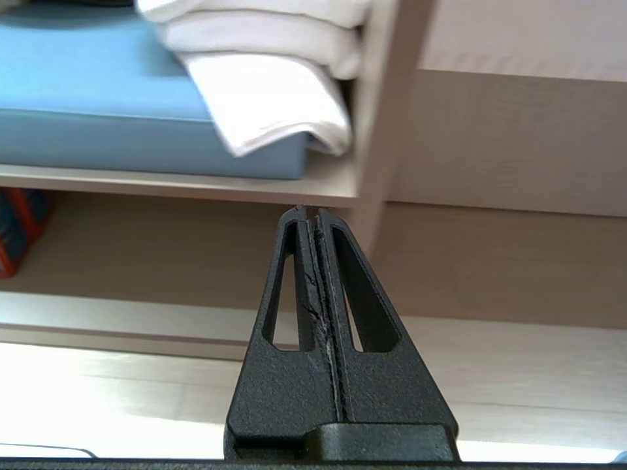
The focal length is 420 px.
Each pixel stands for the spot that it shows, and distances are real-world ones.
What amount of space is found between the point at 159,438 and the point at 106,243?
17.14 inches

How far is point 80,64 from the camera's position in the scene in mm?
551

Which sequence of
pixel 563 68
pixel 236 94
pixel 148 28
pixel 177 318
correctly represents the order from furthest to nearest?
pixel 177 318 > pixel 148 28 > pixel 236 94 > pixel 563 68

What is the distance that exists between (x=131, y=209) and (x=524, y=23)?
87.2 cm

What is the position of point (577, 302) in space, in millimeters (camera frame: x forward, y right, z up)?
(1019, 608, -156)

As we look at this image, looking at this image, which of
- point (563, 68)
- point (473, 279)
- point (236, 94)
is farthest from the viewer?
point (473, 279)

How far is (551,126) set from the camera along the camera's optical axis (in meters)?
1.060

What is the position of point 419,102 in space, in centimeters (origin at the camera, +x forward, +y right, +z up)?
(100.2, 24.5, 30.7)

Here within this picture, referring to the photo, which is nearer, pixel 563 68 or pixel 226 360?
pixel 563 68

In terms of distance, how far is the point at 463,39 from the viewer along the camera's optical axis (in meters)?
0.408

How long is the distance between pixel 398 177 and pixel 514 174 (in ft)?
0.990

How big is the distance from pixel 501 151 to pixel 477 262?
28.9cm

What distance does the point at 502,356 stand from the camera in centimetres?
89.9

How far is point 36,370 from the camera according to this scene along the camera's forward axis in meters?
0.762

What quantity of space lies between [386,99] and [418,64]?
46mm

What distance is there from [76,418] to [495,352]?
81.9cm

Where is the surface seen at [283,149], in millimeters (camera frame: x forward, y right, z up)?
(522, -38, 106)

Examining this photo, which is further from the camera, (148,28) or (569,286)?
(569,286)

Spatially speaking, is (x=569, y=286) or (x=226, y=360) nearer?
(x=226, y=360)

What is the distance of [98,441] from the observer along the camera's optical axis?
690mm

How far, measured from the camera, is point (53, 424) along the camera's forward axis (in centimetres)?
69.9

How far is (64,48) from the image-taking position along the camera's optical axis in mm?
578

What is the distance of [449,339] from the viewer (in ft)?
2.997
